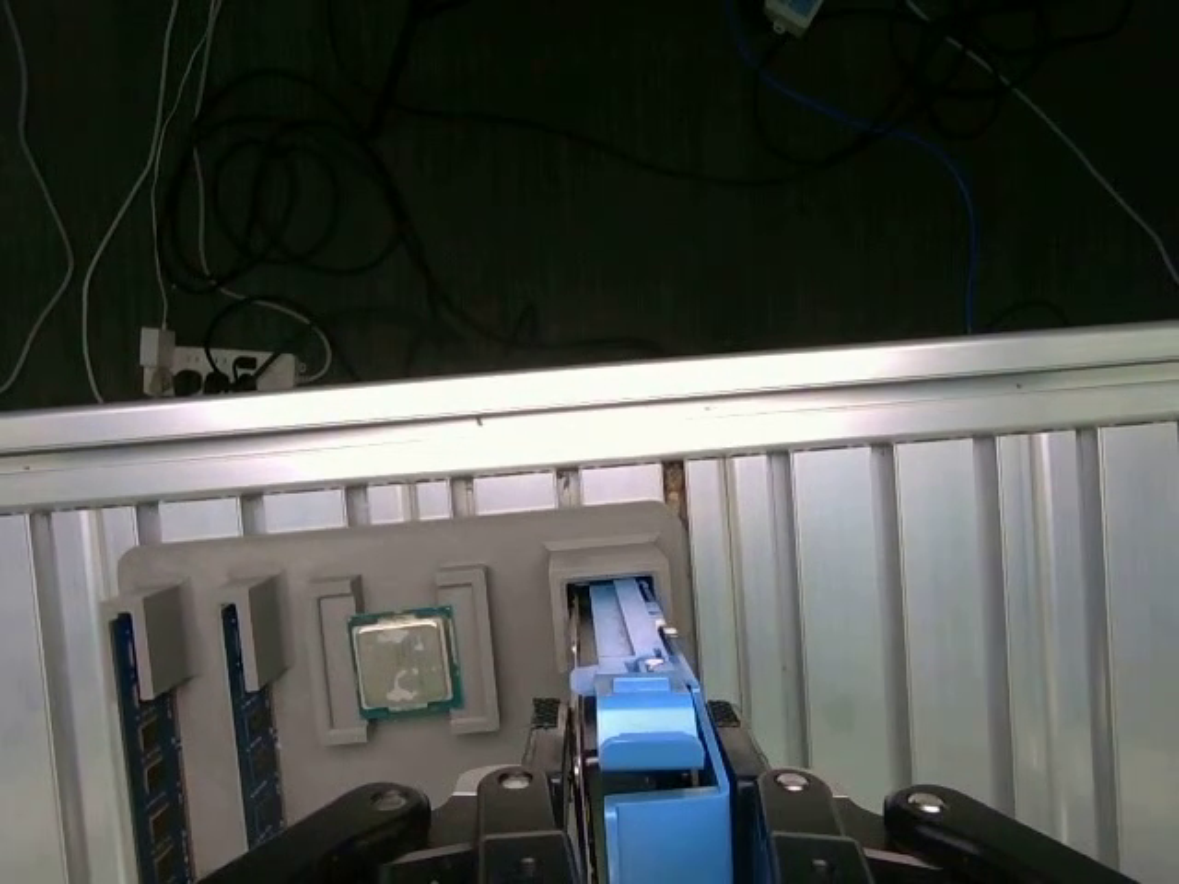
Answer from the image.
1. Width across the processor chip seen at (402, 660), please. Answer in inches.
1.4 in.
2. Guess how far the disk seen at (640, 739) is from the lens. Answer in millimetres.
124 mm.
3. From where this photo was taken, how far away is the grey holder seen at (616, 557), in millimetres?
252 mm.
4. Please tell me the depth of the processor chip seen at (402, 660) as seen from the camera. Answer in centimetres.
25.6 cm.
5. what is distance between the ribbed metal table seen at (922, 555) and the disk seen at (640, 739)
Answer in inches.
7.7 in.
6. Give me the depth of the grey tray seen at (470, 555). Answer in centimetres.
26.7 cm.
